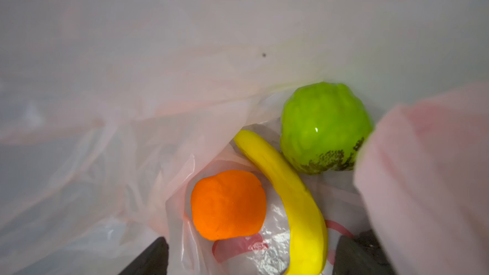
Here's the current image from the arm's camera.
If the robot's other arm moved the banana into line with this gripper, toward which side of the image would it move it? Left
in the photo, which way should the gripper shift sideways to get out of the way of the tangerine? Right
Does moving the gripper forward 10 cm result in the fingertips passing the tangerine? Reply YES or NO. YES
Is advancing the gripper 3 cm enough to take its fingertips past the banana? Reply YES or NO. NO
